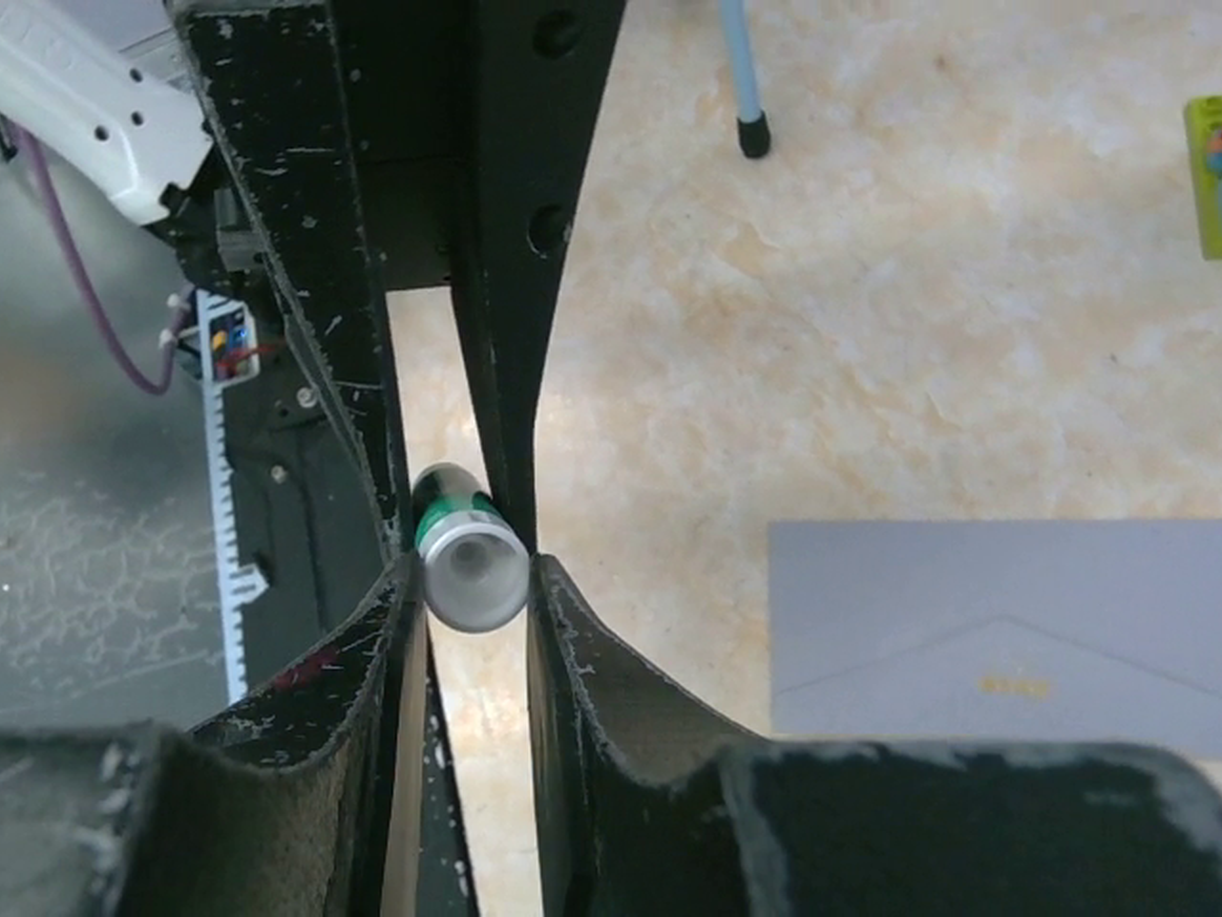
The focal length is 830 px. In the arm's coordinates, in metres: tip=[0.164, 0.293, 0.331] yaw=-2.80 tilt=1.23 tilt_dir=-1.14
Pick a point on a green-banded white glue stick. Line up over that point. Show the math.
Green-banded white glue stick: at (472, 553)
Where the gripper would land: (482, 577)
Error right in the picture ≈ -0.001 m
Error up in the picture ≈ 0.003 m
Picture right, in the arm's axes = (cos(yaw), sin(yaw)) = (cos(-2.80), sin(-2.80)) = (-0.942, -0.335)
Picture up, in the arm's axes = (-sin(yaw), cos(yaw)) = (0.335, -0.942)
Move = error right · picture right + error up · picture up = -0.001 · (-0.942, -0.335) + 0.003 · (0.335, -0.942) = (0.002, -0.002) m
Target = tip + move = (0.164, 0.293) + (0.002, -0.002) = (0.166, 0.291) m
Length of the move = √(0.002² + (-0.002)²) = 0.003 m
Lined up already (within 0.02 m)? 0.003 < 0.02, so yes
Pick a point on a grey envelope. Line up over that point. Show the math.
Grey envelope: at (1047, 631)
Where the gripper would land: (482, 577)
Error right in the picture ≈ 0.204 m
Error up in the picture ≈ 0.029 m (measured in the arm's xy plane; from this camera angle, the point appears below the landing spot)
Picture right, in the arm's axes = (cos(yaw), sin(yaw)) = (cos(-2.80), sin(-2.80)) = (-0.942, -0.335)
Picture up, in the arm's axes = (-sin(yaw), cos(yaw)) = (0.335, -0.942)
Move = error right · picture right + error up · picture up = 0.204 · (-0.942, -0.335) + 0.029 · (0.335, -0.942) = (-0.182, -0.096) m
Target = tip + move = (0.164, 0.293) + (-0.182, -0.096) = (-0.018, 0.197) m
Length of the move = √((-0.182)² + (-0.096)²) = 0.206 m
Lined up already (within 0.02 m)? 0.206 ≥ 0.02, so no
